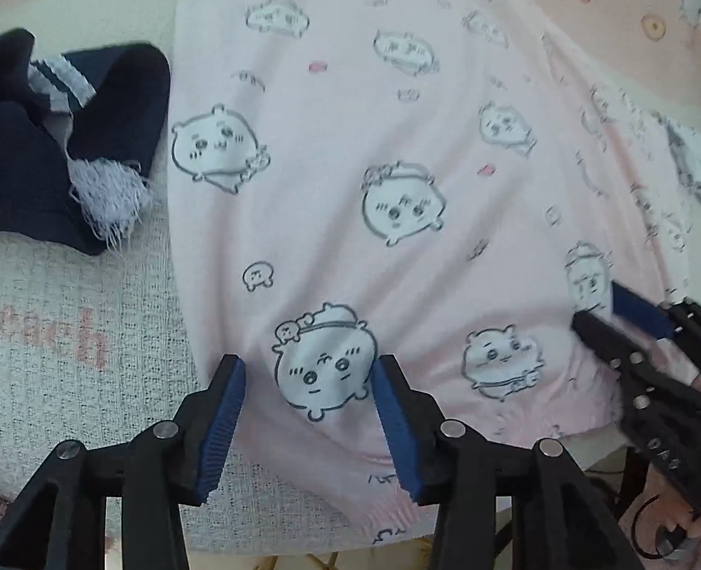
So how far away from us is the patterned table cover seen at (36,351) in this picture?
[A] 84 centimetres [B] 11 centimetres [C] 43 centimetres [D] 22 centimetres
B
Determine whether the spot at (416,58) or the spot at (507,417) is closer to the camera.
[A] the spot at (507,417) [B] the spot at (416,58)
A
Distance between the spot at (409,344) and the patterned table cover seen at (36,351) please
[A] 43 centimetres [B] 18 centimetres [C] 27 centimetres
B
